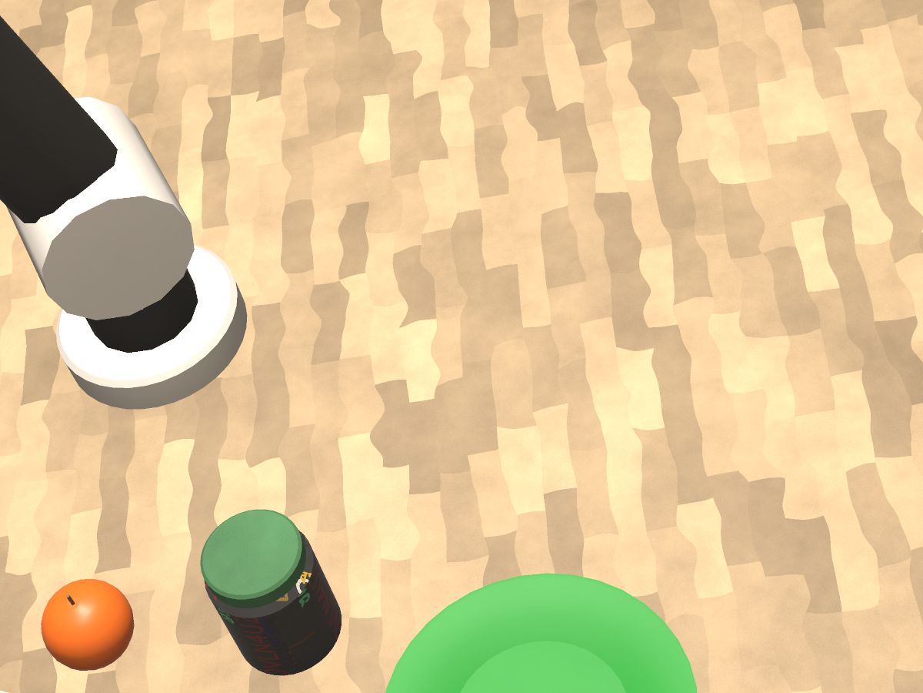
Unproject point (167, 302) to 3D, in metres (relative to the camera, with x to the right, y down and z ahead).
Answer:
(-0.217, -0.033, 1.337)

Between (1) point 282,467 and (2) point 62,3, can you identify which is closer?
(1) point 282,467

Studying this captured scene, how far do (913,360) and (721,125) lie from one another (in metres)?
0.276

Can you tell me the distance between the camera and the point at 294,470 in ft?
4.286

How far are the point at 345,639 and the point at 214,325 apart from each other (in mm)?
280

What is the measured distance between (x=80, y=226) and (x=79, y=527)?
0.753ft

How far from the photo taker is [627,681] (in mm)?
1148

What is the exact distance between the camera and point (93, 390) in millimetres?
1363

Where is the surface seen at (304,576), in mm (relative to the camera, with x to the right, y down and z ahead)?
(-99, 145, 1146)

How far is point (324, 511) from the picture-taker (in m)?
1.279

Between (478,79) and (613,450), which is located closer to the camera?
(613,450)

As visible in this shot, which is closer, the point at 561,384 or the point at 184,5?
the point at 561,384

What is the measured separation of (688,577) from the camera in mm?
1192

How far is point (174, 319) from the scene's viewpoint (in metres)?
1.352

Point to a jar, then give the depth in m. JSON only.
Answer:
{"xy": [271, 592], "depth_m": 1.126}

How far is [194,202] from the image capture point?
1.496 meters

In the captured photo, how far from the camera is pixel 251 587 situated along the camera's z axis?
112.7 cm

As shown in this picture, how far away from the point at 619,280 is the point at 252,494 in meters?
0.316
